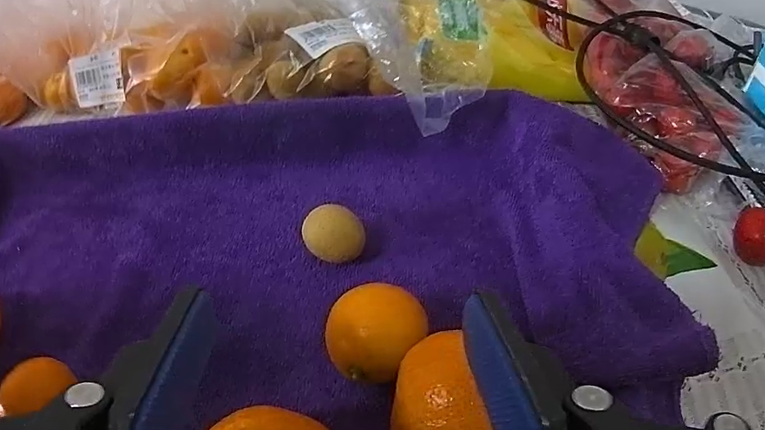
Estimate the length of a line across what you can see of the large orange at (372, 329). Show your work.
Actual size: about 3.3 cm
Edge pixels: (342, 372), (402, 289)
Size in the image = sqrt((402 - 342)^2 + (372 - 289)^2) = 102 px
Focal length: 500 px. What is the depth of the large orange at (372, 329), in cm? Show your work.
Depth = focal length * actual size / size in the image = 500 * 3.3 / 102 = 16.2 cm
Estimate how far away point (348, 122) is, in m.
0.24
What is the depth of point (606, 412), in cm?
6.7
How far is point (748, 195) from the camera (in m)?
0.19
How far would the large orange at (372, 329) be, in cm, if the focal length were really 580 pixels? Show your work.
Depth = focal length * actual size / size in the image = 580 * 3.3 / 102 = 18.8 cm
